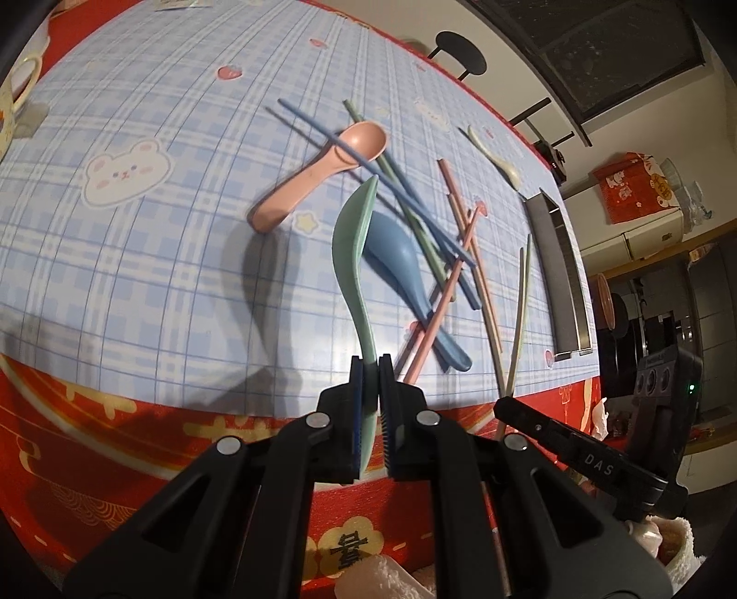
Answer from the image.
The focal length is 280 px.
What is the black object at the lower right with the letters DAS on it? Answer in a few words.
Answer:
Part of a gripper device
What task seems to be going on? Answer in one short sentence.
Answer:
A gripper seems to be picking up and sorting scattered utensils.
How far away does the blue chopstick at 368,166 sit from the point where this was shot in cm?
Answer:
20.9 cm
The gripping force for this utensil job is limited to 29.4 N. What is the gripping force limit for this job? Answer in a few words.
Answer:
29.4 N
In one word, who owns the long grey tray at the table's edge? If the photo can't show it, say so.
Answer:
Unknown
